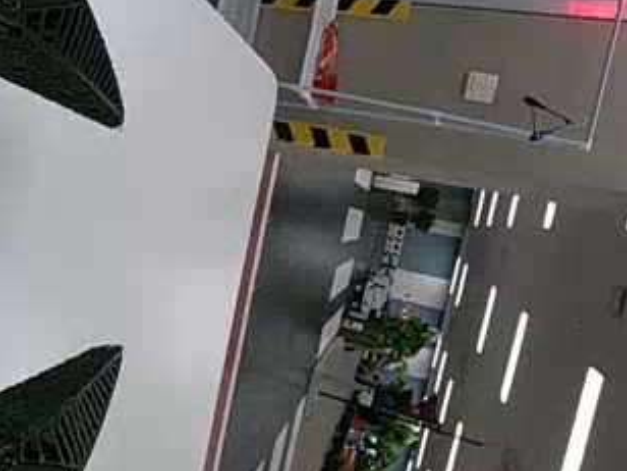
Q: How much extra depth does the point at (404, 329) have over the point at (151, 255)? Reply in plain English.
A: From the viewpoint, the point at (404, 329) is farther than the point at (151, 255) by approximately 9.03 metres.
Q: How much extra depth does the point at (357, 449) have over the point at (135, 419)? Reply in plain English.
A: From the viewpoint, the point at (357, 449) is farther than the point at (135, 419) by approximately 10.21 metres.
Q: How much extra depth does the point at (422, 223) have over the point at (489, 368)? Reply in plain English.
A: From the viewpoint, the point at (422, 223) is farther than the point at (489, 368) by approximately 6.37 metres.
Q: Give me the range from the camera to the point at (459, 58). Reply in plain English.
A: The estimated depth of the point at (459, 58) from the camera is 1.96 metres.
